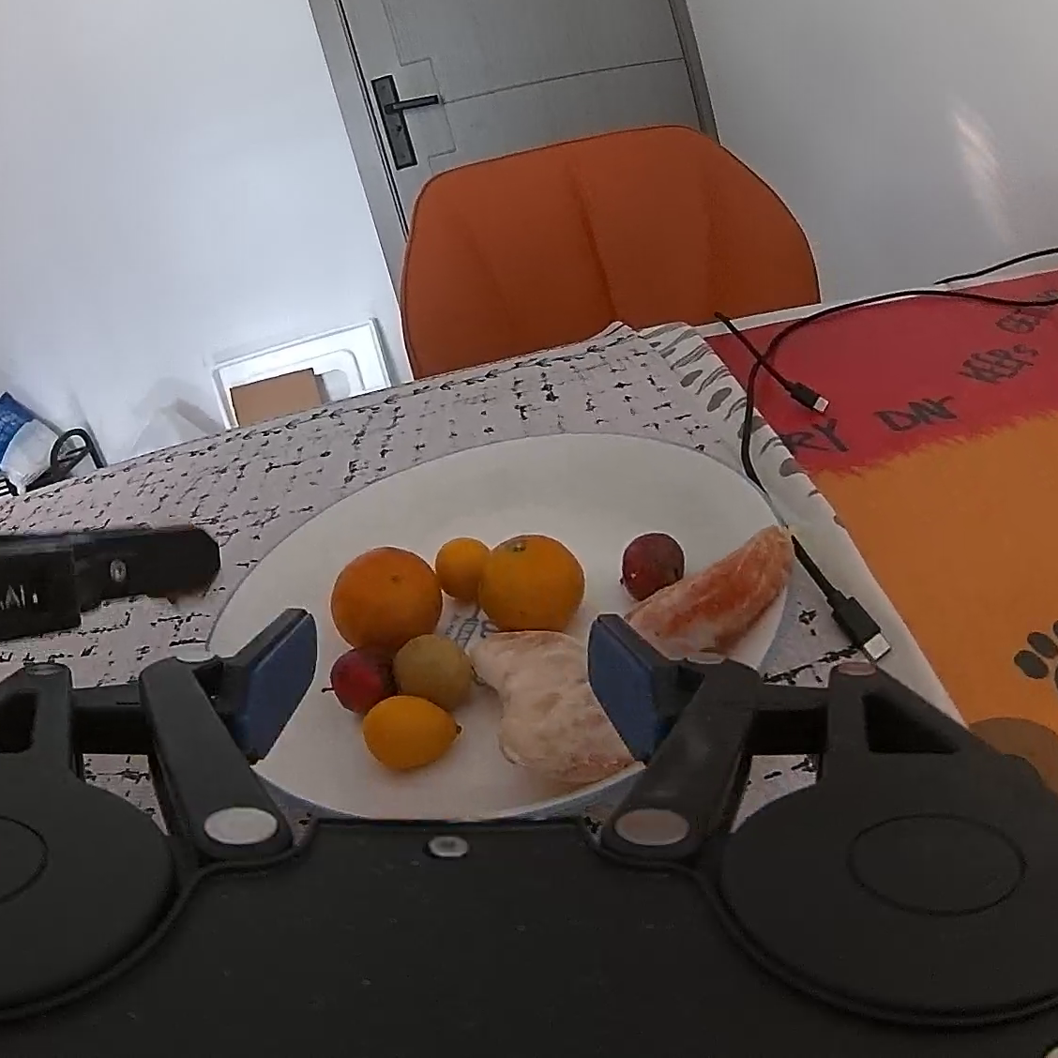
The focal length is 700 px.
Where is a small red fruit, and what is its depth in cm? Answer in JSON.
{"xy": [655, 566], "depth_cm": 23.9}
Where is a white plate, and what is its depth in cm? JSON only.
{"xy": [523, 487], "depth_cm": 31.3}
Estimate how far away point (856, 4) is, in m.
0.739
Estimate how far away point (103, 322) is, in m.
1.786
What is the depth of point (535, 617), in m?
0.236
